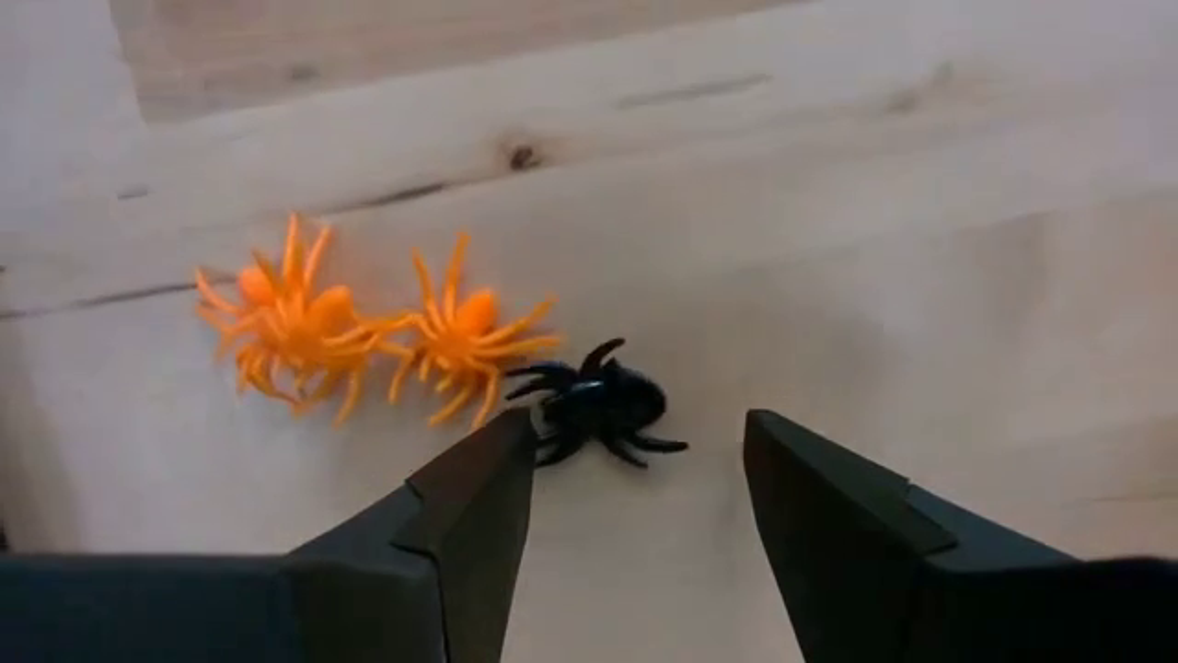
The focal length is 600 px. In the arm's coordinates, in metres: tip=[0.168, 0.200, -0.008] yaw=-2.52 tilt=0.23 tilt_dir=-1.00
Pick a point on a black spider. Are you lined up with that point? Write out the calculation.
Black spider: at (602, 404)
Where the gripper would land: (647, 440)
Offset right in the picture ≈ -0.008 m
Offset up in the picture ≈ 0.007 m
Picture right, in the arm's axes = (cos(yaw), sin(yaw)) = (cos(-2.52), sin(-2.52)) = (-0.813, -0.582)
Picture up, in the arm's axes = (-sin(yaw), cos(yaw)) = (0.582, -0.813)
Move = offset right * picture right + offset up * picture up = -0.008 * (-0.813, -0.582) + 0.007 * (0.582, -0.813) = (0.011, -0.001) m
Target = tip + move = (0.168, 0.200) + (0.011, -0.001) = (0.179, 0.199) m
Distance to move = sqrt(0.011^2 + (-0.001)^2) = 0.011 m
Lined up (within 0.02 m)? 0.011 < 0.02, so yes
